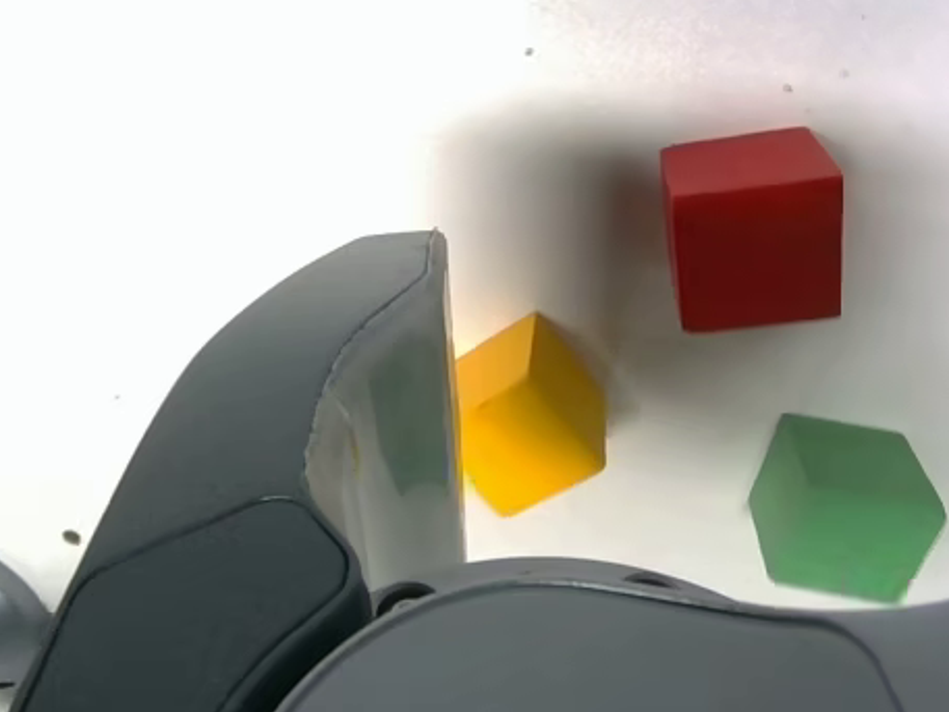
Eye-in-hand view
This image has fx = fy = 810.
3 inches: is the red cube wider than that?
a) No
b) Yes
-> a)
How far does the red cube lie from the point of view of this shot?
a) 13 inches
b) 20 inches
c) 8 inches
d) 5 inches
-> c)
